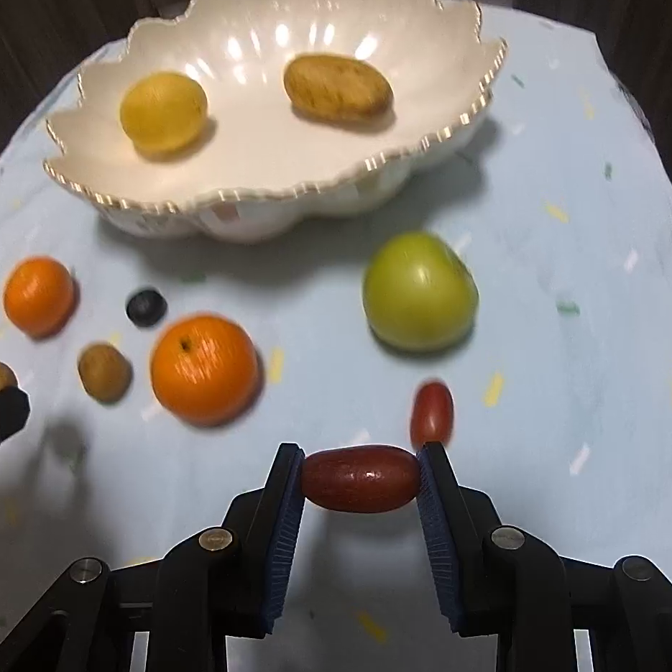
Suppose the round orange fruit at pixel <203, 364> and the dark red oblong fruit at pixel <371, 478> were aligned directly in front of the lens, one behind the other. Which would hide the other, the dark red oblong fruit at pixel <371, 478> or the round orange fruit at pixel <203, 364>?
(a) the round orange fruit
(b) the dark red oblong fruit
(b)
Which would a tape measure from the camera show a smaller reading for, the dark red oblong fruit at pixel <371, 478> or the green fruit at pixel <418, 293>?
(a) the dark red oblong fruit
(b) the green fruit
(a)
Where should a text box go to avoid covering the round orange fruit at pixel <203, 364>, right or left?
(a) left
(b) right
(b)
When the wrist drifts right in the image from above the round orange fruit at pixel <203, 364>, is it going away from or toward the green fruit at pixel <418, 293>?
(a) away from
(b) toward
(b)
